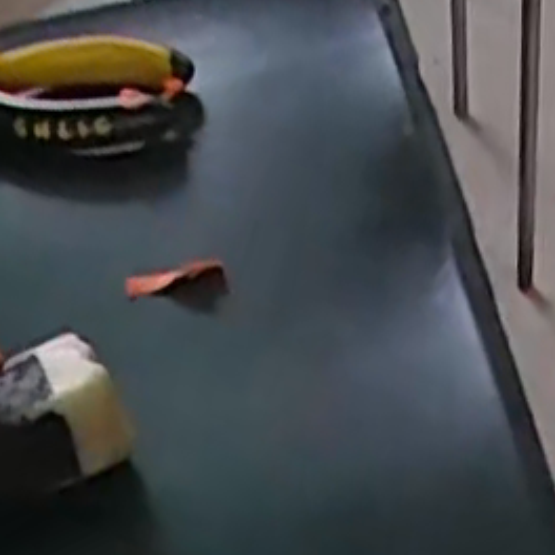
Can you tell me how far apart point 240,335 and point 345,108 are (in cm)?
11.9

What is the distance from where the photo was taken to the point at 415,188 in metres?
0.452

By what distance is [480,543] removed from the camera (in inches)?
13.48

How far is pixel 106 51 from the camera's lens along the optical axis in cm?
48.6

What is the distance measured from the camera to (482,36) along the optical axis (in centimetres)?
177.2

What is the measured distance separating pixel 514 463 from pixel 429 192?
0.410 feet

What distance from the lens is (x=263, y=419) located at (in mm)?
377

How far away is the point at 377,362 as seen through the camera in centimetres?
38.8

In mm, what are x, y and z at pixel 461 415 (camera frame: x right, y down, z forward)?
(51, 39, 364)

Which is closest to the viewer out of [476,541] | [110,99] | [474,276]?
[476,541]

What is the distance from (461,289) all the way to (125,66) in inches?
6.25

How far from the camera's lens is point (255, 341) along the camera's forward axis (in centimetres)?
40.1

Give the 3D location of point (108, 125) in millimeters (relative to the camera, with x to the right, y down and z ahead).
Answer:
(-59, -53, 463)

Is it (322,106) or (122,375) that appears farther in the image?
(322,106)

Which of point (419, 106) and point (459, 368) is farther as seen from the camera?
point (419, 106)

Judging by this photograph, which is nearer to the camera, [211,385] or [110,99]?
[211,385]

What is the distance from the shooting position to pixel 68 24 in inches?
21.42

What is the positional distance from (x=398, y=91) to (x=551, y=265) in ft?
3.915

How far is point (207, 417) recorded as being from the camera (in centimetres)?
37.9

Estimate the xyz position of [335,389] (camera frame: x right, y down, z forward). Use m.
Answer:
(0.017, 0.033, 0.382)

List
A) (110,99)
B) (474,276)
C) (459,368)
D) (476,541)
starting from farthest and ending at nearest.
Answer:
(110,99), (474,276), (459,368), (476,541)

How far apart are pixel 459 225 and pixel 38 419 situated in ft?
0.526

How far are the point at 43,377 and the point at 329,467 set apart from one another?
0.082 meters
